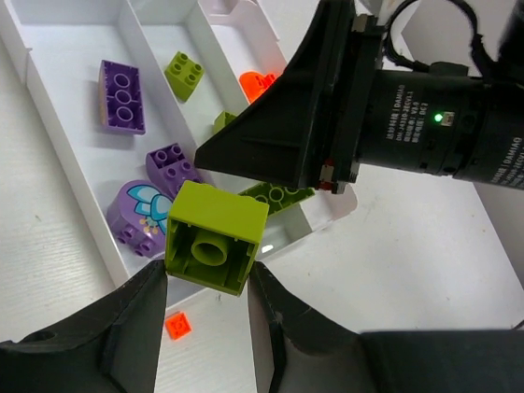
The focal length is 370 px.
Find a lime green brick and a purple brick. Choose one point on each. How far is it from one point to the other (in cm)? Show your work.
Lime green brick: pixel (216, 226), depth ≈ 12.3 cm
Purple brick: pixel (122, 114), depth ≈ 29.9 cm
Difference in the image plane ≈ 12.4 cm
Depth difference = 29.9 - 12.3 = 17.6 cm
Total distance = sqrt(difference in the image plane^2 + depth difference^2) = sqrt(12.4^2 + 17.6^2) = 21.5 cm
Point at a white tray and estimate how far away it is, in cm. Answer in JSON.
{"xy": [58, 41], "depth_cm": 30.8}
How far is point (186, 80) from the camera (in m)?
0.338
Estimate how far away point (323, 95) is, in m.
0.193
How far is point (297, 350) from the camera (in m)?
0.061
